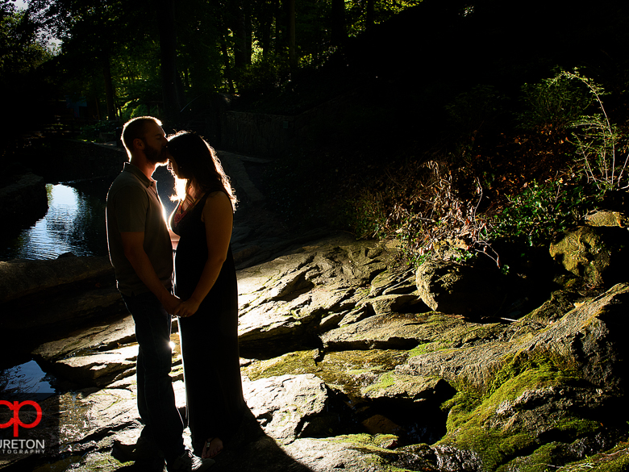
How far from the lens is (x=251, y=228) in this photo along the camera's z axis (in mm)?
9060

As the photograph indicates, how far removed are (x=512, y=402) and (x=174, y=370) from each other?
9.12 ft

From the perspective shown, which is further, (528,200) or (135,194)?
(528,200)

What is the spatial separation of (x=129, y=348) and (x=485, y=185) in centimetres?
464

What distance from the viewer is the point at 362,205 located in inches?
268

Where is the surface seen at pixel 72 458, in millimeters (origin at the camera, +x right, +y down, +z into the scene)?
(-1522, 1401, 2619)

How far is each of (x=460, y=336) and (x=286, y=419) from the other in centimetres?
164

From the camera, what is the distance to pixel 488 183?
5230 mm

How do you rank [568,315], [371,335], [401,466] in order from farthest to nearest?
[371,335]
[568,315]
[401,466]

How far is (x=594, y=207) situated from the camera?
13.2 feet

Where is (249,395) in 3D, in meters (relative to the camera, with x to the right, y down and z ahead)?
(-0.49, 1.22, 3.14)

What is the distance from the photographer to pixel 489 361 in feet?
8.96

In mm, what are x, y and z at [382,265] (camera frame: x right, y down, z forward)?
(887, 389, 5285)

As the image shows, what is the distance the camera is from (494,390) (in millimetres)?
2582

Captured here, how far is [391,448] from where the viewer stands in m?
2.41

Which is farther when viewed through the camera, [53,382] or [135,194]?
[53,382]

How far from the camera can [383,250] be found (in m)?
5.73

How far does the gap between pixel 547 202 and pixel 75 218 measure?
483 inches

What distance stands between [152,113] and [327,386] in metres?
24.3

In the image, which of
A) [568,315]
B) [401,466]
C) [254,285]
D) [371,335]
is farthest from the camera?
[254,285]

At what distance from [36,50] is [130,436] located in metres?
21.8

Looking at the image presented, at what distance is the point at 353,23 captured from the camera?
2139 centimetres

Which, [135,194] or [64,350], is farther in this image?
[64,350]
